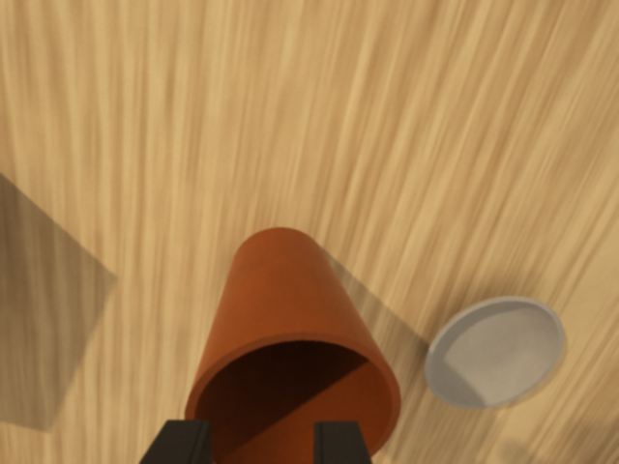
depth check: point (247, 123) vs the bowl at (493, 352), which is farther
The bowl at (493, 352).

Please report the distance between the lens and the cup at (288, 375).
19.1 centimetres.

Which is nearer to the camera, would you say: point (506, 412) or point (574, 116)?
Point (574, 116).

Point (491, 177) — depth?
21.5 centimetres.

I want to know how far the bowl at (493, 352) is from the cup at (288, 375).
14.1 centimetres.

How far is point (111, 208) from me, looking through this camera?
19.8 centimetres.

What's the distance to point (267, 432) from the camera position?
16.6 centimetres.

